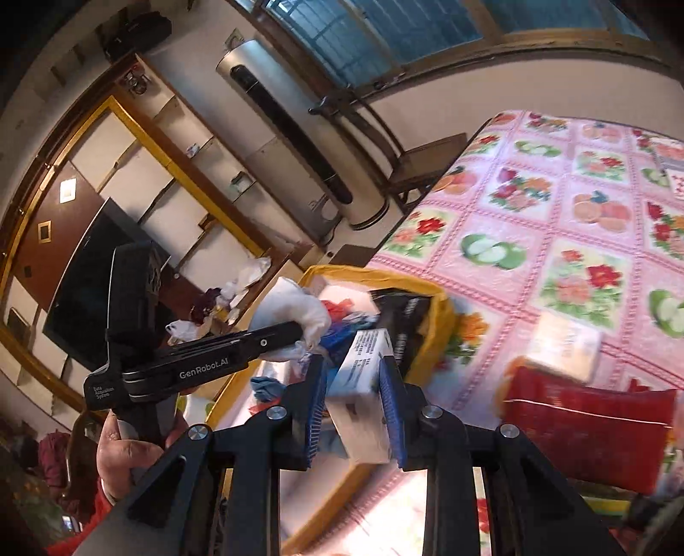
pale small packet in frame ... 1.
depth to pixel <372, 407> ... 118 mm.
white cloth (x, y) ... <294, 307>
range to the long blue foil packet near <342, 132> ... Not in the image.
